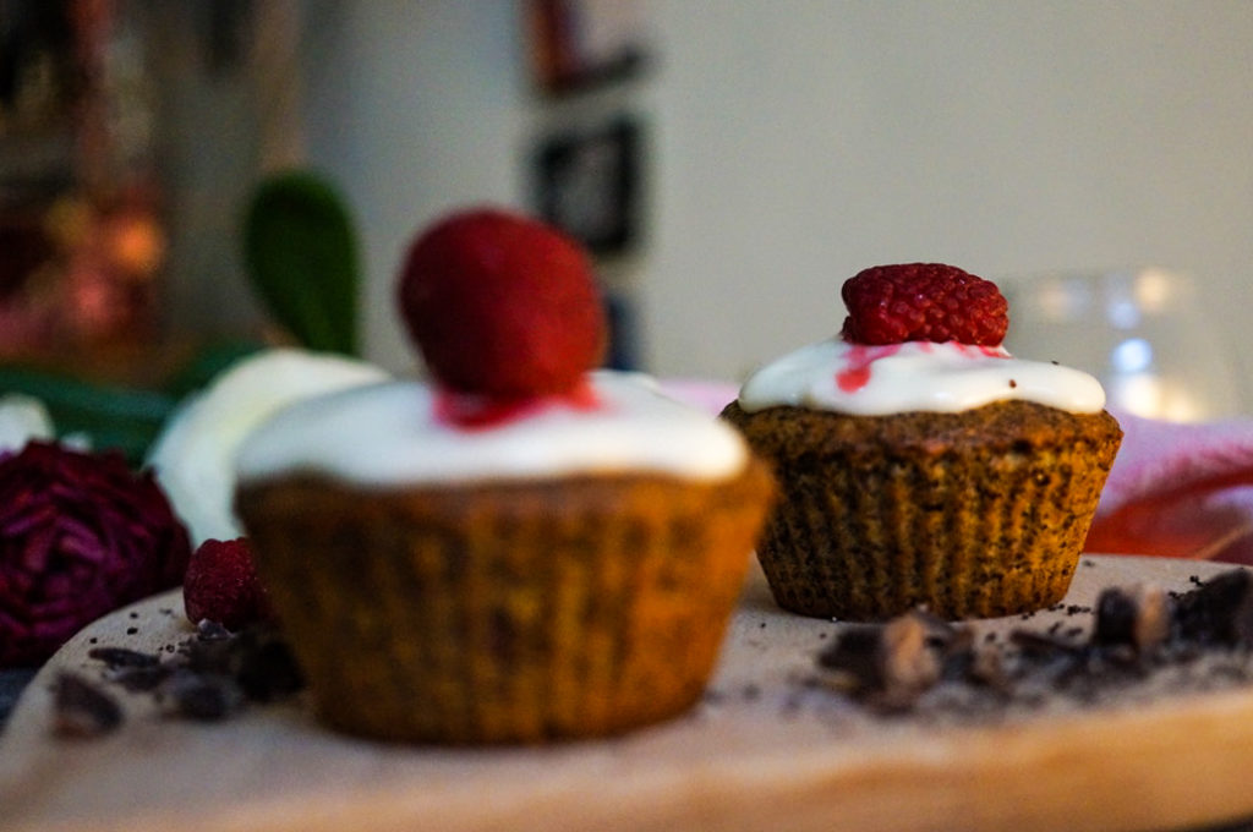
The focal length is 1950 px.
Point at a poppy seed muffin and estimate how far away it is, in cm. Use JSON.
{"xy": [502, 515], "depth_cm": 24.4}
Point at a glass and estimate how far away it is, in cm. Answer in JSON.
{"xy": [1131, 341], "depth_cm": 46.9}
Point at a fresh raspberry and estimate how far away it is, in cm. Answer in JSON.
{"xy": [502, 306], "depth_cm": 25.4}
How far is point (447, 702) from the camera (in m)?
0.254
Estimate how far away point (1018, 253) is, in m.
0.582
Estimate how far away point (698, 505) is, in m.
0.254
